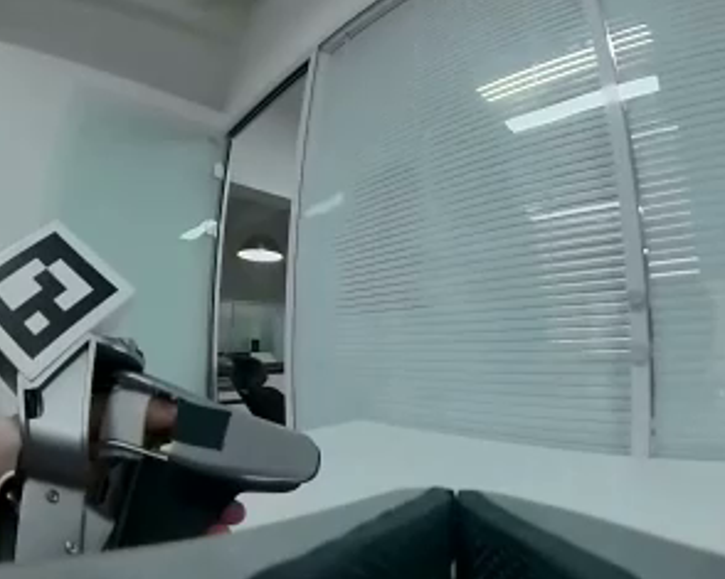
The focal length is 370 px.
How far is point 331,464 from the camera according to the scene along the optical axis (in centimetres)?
65.7

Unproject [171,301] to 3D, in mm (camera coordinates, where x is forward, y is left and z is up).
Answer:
(2003, 1042, -60)

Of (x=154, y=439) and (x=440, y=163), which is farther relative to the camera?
(x=440, y=163)

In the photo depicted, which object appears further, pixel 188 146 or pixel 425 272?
pixel 188 146

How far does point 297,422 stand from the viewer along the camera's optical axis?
129.7cm

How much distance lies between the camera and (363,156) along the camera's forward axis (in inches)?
47.21

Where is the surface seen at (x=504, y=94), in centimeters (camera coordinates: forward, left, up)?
(82.1, -33.3, 49.5)

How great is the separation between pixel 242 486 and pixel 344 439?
2.313ft

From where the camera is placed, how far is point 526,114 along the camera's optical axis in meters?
0.767

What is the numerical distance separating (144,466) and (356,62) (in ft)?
4.987

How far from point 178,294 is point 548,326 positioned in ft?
6.352

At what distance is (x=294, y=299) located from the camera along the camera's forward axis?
1383 millimetres

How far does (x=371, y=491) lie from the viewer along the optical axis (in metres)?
0.523

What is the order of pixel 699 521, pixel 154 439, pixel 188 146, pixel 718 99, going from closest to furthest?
pixel 154 439, pixel 699 521, pixel 718 99, pixel 188 146

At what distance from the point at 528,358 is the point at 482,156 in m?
0.502

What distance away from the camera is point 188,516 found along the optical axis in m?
0.165

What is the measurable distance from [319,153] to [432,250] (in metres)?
0.721

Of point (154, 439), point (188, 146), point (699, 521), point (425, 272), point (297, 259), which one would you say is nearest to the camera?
point (154, 439)

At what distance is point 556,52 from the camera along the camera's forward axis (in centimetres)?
72.0

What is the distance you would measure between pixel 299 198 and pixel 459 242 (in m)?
0.793

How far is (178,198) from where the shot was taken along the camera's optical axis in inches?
81.65

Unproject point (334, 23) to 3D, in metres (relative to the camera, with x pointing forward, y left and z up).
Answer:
(1.443, 0.169, 1.137)

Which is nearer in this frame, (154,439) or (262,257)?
(154,439)
